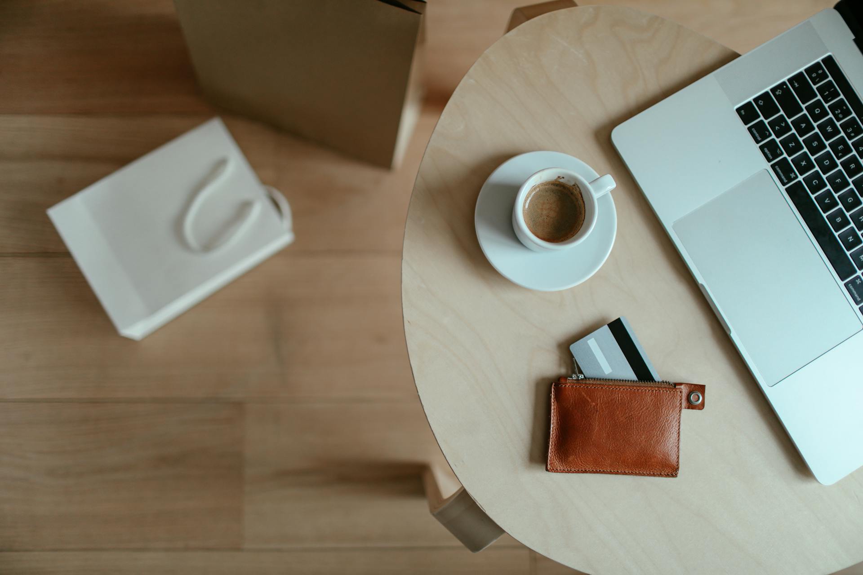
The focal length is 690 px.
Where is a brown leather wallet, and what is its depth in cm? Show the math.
Position in the image: (618, 426)
Opposite edges: (550, 435), (702, 409)
Apparent span = sqrt((702 - 550)^2 + (435 - 409)^2) = 154 px
Actual span ≈ 13.2 cm
Depth = focal length * actual span / apparent span = 690 * 13.2 / 154 = 59.1 cm
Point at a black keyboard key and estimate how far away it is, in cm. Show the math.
Position in the image: (820, 231)
Opposite edges: (791, 184), (849, 276)
Apparent span = sqrt((849 - 791)^2 + (276 - 184)^2) = 109 px
Actual span ≈ 9.8 cm
Depth = focal length * actual span / apparent span = 690 * 9.8 / 109 = 62.0 cm
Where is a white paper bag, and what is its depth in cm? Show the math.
Position in the image: (172, 228)
Opposite edges: (84, 273), (260, 183)
Apparent span = sqrt((260 - 84)^2 + (273 - 183)^2) = 198 px
Actual span ≈ 26.8 cm
Depth = focal length * actual span / apparent span = 690 * 26.8 / 198 = 93.4 cm
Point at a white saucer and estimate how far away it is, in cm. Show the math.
Position in the image: (527, 258)
Opposite edges: (487, 179), (589, 276)
Apparent span = sqrt((589 - 487)^2 + (276 - 179)^2) = 141 px
Actual span ≈ 12.2 cm
Depth = focal length * actual span / apparent span = 690 * 12.2 / 141 = 59.7 cm
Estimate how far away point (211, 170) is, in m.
0.949
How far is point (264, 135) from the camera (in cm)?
104.1
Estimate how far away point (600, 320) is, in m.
0.613
